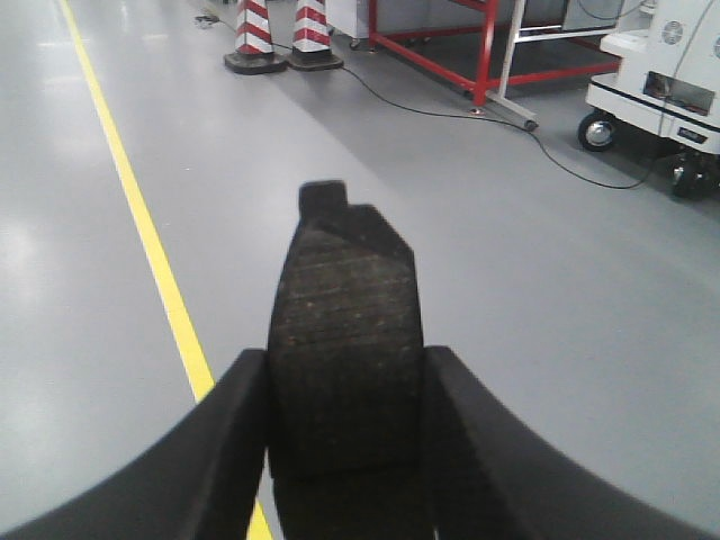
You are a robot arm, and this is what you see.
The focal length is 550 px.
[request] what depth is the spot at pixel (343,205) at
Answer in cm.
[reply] 13.5
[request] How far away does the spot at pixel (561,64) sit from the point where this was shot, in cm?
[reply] 376.9
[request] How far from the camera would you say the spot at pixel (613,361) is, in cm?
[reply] 154.6
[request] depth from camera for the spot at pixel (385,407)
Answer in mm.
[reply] 109
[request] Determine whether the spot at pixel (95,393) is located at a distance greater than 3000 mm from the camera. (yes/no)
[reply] no
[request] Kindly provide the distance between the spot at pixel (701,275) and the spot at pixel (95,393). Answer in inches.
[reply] 75.4
